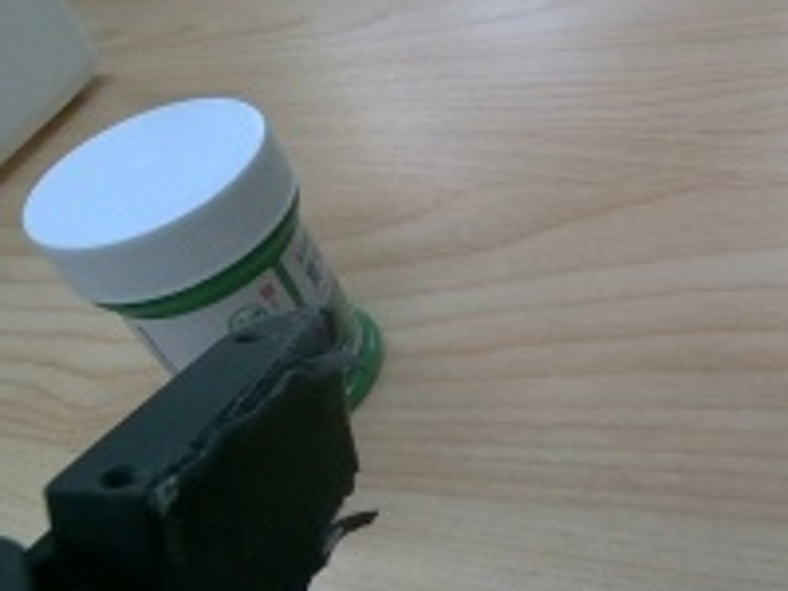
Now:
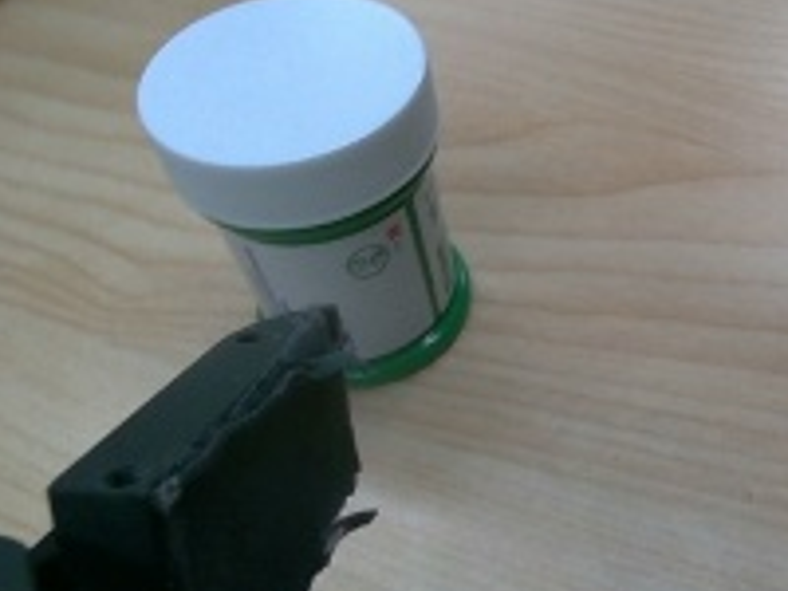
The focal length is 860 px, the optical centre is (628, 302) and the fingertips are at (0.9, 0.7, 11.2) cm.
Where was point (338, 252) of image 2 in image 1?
[217, 315]
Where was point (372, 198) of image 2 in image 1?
[236, 255]
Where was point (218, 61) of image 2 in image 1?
[96, 170]
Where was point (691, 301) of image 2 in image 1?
[586, 323]
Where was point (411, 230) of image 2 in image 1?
[285, 288]
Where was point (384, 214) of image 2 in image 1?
[253, 273]
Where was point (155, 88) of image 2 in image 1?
[40, 202]
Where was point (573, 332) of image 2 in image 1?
[474, 370]
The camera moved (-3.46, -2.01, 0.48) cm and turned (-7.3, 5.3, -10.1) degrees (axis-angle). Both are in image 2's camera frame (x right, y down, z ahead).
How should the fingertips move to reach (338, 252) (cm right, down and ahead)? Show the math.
In image 1: (217, 315)
Lens distortion: small
Without the rotation = (217, 315) rotated by (7.3, -5.3, 10.1) degrees = (123, 119)
Parallax in x = 123 - 338 = -215 px
Pixels from centre = 123 - 628 = -505 px
Depth = (focal length · move right - pixels from centre · move ahead) / parallax = (860 · (-3.46) - (-505) · 0.48) / (-215) = (-2975.6 - (-242.4)) / (-215) = -2733.2 / (-215) = 12.7 cm
Right of the camera = (x - centre x) · depth / focal length = (338 - 628) · 12.7 / 860 = -4.3 cm
Down from the camera = (y - centre y) · depth / focal length = (252 - 302) · 12.7 / 860 = -0.7 cm
From the fingertips = (right, down, depth) - fingertips = (-4.3, -0.7, 12.7) - (0.9, 0.7, 11.2) = (-5.2, -1.4, 1.5) cm
Is that point where the fingertips would close? no
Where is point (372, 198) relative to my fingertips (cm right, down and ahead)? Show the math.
In image 1: (236, 255)
Lens distortion: small
Without the rotation = (236, 255) rotated by (7.3, -5.3, 10.1) degrees = (152, 58)
Parallax in x = 152 - 372 = -220 px
Pixels from centre = 152 - 628 = -476 px
Depth = (focal length · move right - pixels from centre · move ahead) / parallax = (860 · (-3.46) - (-476) · 0.48) / (-220) = (-2975.6 - (-228.48)) / (-220) = -2747.12 / (-220) = 12.5 cm
Right of the camera = (x - centre x) · depth / focal length = (372 - 628) · 12.5 / 860 = -3.7 cm
Down from the camera = (y - centre y) · depth / focal length = (198 - 302) · 12.5 / 860 = -1.5 cm
From the fingertips = (right, down, depth) - fingertips = (-3.7, -1.5, 12.5) - (0.9, 0.7, 11.2) = (-4.6, -2.2, 1.3) cm
Is that point where the fingertips would close? no
